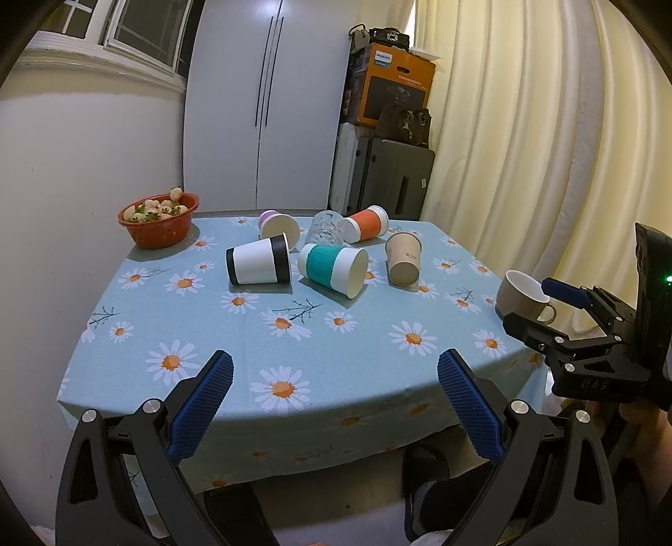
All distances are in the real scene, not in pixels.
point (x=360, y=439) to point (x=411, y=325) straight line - 18.0 centimeters
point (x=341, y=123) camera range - 151.5 centimeters
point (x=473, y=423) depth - 7.3 centimeters
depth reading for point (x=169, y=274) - 36.9 centimeters
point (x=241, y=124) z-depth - 132.7 centimeters
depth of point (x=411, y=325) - 35.8 centimeters
